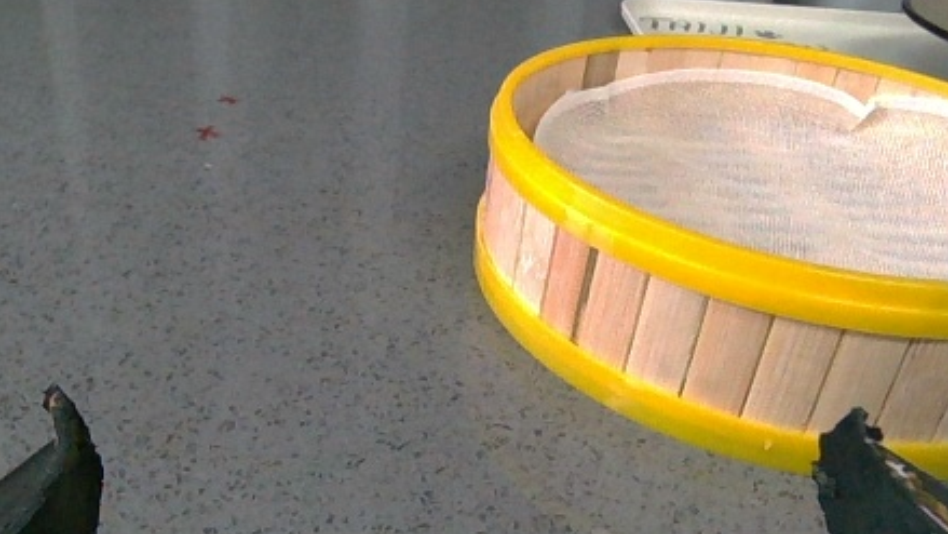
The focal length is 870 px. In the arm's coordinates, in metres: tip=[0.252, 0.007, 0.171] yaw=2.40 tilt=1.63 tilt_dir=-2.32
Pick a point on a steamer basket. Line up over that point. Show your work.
Steamer basket: at (722, 331)
Going straight down, the gripper lands: below the image
Error right in the image ≈ 0.091 m
Error up in the image ≈ 0.128 m
Image right, in the arm's axes = (cos(yaw), sin(yaw)) = (cos(2.40), sin(2.40)) = (-0.737, 0.675)
Image up, in the arm's axes = (-sin(yaw), cos(yaw)) = (-0.675, -0.737)
Move = error right × image right + error up × image up = 0.091 × (-0.737, 0.675) + 0.128 × (-0.675, -0.737) = (-0.153, -0.033) m
Goal = tip + move = (0.252, 0.007) + (-0.153, -0.033) = (0.099, -0.026) m
Distance to move = √((-0.153)² + (-0.033)²) = 0.157 m
Already lined up (within 0.02 m)? 0.157 ≥ 0.02, so no
